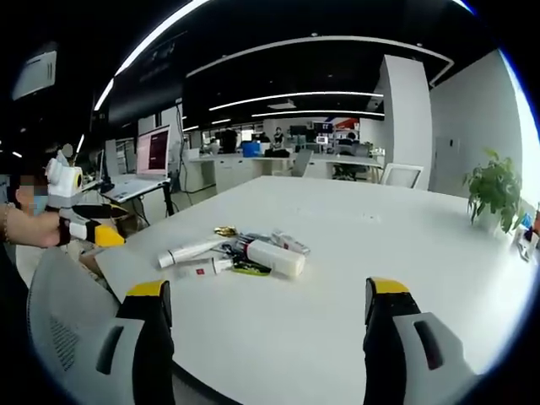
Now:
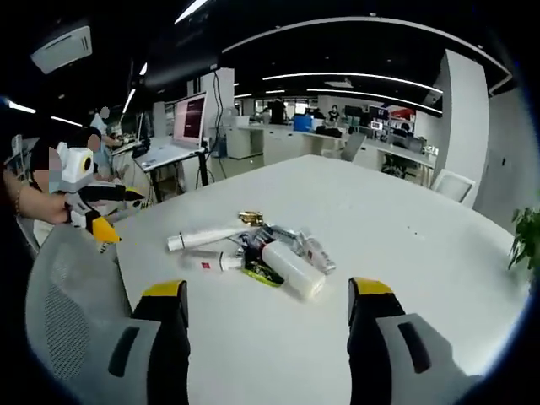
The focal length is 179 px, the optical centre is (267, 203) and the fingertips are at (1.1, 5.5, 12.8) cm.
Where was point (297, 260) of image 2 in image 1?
[279, 250]
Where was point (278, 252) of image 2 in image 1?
[261, 248]
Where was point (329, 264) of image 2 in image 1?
[304, 248]
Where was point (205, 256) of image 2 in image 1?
[199, 263]
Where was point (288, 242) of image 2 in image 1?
[264, 243]
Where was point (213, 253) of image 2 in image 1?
[205, 260]
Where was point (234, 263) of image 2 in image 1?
[225, 265]
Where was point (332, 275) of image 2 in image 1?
[309, 256]
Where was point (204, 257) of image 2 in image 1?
[198, 264]
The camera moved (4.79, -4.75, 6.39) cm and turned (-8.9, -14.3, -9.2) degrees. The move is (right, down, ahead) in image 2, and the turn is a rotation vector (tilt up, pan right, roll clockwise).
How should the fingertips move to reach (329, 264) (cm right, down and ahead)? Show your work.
Match in image 1: (304, 248)
Lens distortion: too large to triangulate
Depth ≈ 28.5 cm
Right of the camera ≈ 10.7 cm
Down from the camera ≈ 10.7 cm
From the fingertips = (right, down, depth) - fingertips = (10.7, 10.7, 28.5) - (1.1, 5.5, 12.8) = (9.6, 5.2, 15.7) cm
Between the fingers? no
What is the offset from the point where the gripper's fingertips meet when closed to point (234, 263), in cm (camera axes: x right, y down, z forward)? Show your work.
Match in image 1: (225, 265)
Lens distortion: small
Without the rotation = (225, 265) rotated by (8.9, 14.3, 9.2) degrees = (264, 230)
Parallax in y = 230 - 263 = -33 px
Pixels from centre = 230 - 203 = 27 px
Depth = (focal length · move down - pixels from centre · move ahead) / parallax = (179 · (-4.75) - 27 · 6.39) / (-33) = (-850.25 - 172.53) / (-33) = -1022.78 / (-33) = 31.0 cm
Right of the camera ≈ -6.1 cm
Down from the camera ≈ 11.1 cm
From the fingertips = (right, down, depth) - fingertips = (-6.1, 11.1, 31.0) - (1.1, 5.5, 12.8) = (-7.2, 5.6, 18.2) cm
Between the fingers? no
